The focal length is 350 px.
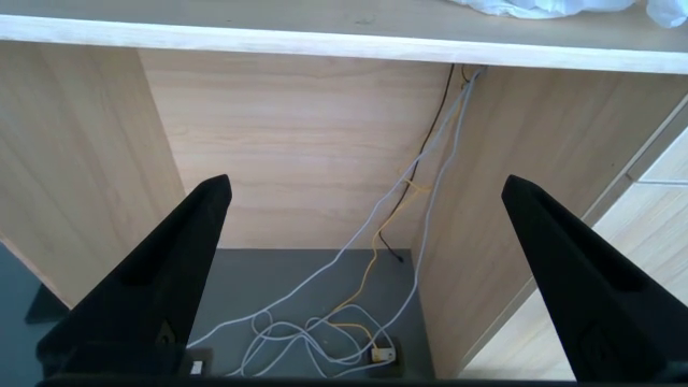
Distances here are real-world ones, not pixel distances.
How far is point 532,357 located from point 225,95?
2.992 ft

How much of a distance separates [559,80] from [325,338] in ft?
2.855

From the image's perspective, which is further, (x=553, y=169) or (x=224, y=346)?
(x=224, y=346)

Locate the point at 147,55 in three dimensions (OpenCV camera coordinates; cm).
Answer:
(-41.7, -31.5, 76.7)

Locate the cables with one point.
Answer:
[355,312]

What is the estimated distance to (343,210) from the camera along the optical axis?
3.697ft

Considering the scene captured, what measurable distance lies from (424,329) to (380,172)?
1.629 feet

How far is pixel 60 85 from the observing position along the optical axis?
21.55 inches

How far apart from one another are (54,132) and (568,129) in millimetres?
750

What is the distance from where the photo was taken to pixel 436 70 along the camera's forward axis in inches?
32.04

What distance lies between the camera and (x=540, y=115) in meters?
0.581

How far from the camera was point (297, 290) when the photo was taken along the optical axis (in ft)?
3.780

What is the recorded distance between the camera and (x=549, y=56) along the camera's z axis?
0.294 metres

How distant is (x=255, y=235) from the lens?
119.5 cm

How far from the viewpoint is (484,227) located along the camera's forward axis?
29.75 inches

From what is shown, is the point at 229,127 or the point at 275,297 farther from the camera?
the point at 275,297

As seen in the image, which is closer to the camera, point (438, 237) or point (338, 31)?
point (338, 31)

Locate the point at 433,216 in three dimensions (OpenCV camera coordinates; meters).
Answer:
(0.256, 0.039, 1.031)
